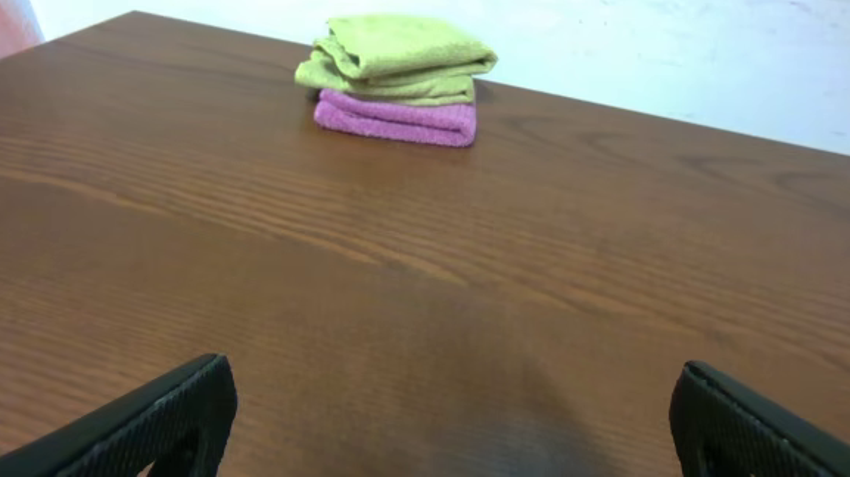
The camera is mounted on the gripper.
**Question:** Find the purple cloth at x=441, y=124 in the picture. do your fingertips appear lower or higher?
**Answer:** Lower

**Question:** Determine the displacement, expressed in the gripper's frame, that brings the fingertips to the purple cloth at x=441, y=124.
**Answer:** 0.9 cm left, then 5.2 cm down, then 37.4 cm forward

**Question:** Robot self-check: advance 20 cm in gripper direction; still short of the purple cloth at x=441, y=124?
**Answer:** Yes

